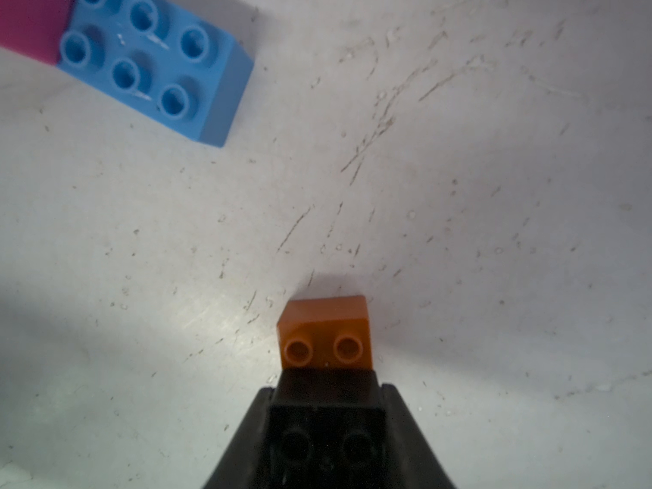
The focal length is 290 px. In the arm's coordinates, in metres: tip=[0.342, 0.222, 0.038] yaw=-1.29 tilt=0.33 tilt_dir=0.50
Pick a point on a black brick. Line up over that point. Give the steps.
Black brick: pixel (326, 432)
Where the gripper would land: (326, 403)
Offset right in the picture ≈ 0.001 m
Offset up in the picture ≈ 0.003 m
Picture right, in the arm's axes = (cos(yaw), sin(yaw)) = (cos(-1.29), sin(-1.29)) = (0.277, -0.961)
Picture up, in the arm's axes = (-sin(yaw), cos(yaw)) = (0.961, 0.277)
Move = offset right · picture right + offset up · picture up = 0.001 · (0.277, -0.961) + 0.003 · (0.961, 0.277) = (0.003, 0.000) m
Goal = tip + move = (0.342, 0.222) + (0.003, 0.000) = (0.345, 0.222) m
Distance to move = √(0.003² + 0.000²) = 0.003 m
Already lined up (within 0.02 m)? 0.003 < 0.02, so yes
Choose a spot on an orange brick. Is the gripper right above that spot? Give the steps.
Orange brick: pixel (326, 331)
Where the gripper would land: (326, 403)
Offset right in the picture ≈ 0.000 m
Offset up in the picture ≈ 0.021 m
Picture right, in the arm's axes = (cos(yaw), sin(yaw)) = (cos(-1.29), sin(-1.29)) = (0.277, -0.961)
Picture up, in the arm's axes = (-sin(yaw), cos(yaw)) = (0.961, 0.277)
Move = offset right · picture right + offset up · picture up = 0.000 · (0.277, -0.961) + 0.021 · (0.961, 0.277) = (0.020, 0.006) m
Goal = tip + move = (0.342, 0.222) + (0.020, 0.006) = (0.362, 0.228) m
Distance to move = √(0.020² + 0.006²) = 0.021 m
Lined up (within 0.02 m)? 0.021 ≥ 0.02, so no
